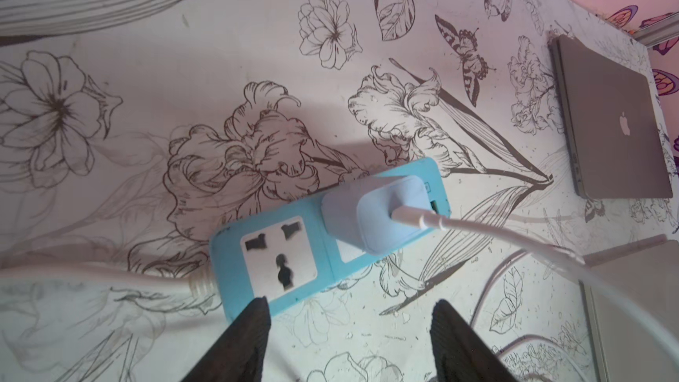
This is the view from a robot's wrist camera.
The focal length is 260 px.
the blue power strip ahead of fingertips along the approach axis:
0.040 m
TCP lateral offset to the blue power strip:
left by 0.054 m
